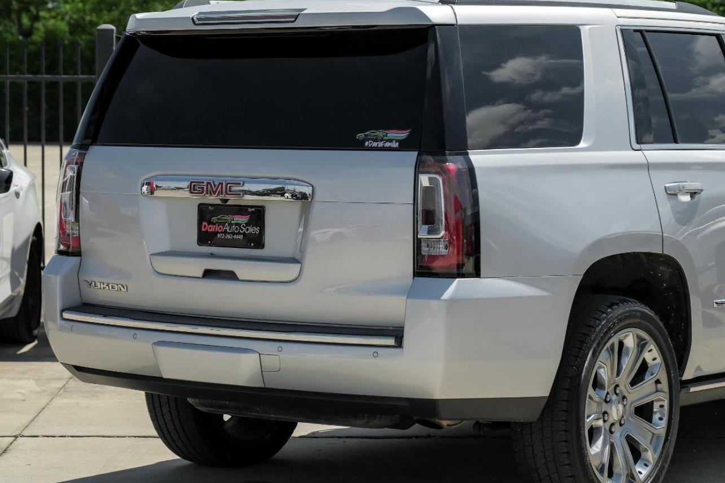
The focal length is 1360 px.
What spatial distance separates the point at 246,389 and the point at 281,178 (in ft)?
2.45

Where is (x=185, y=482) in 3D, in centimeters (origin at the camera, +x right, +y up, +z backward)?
(-76, -103, -580)

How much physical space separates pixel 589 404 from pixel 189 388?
144 cm

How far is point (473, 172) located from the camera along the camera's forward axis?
4.49 m

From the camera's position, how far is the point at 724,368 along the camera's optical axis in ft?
18.4

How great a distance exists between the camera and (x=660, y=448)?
526 centimetres

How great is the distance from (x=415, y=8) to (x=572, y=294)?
3.69 ft

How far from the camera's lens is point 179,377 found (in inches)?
190

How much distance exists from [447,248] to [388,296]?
0.82ft

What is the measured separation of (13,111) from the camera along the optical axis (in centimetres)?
3899

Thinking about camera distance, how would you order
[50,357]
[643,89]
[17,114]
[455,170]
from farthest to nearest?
1. [17,114]
2. [50,357]
3. [643,89]
4. [455,170]

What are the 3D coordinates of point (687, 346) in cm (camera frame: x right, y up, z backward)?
(129, -42, -540)

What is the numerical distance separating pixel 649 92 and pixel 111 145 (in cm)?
209

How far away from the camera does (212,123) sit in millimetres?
4919

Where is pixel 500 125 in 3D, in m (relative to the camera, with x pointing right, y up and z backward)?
(0.47, 0.40, -4.69)

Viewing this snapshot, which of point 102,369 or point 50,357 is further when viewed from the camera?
point 50,357

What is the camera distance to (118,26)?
201ft

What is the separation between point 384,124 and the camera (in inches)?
182

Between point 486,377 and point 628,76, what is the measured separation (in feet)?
4.61

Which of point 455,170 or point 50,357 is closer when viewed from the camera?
point 455,170

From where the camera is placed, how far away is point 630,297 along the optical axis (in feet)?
17.7

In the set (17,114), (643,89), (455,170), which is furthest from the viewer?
(17,114)

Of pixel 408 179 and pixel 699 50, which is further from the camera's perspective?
pixel 699 50
